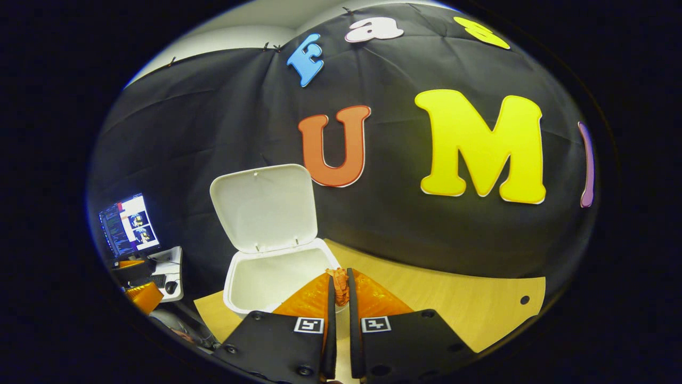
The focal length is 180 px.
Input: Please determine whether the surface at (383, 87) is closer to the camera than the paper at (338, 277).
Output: no
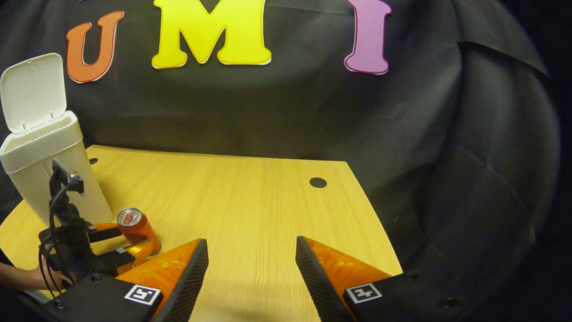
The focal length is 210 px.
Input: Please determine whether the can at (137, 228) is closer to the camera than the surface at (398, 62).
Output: yes
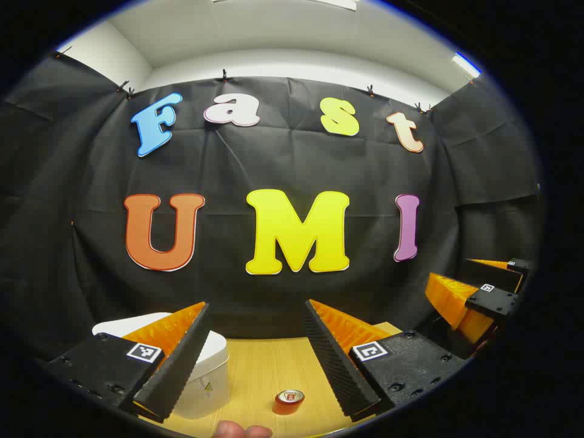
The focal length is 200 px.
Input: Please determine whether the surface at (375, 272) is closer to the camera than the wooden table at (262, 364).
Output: no
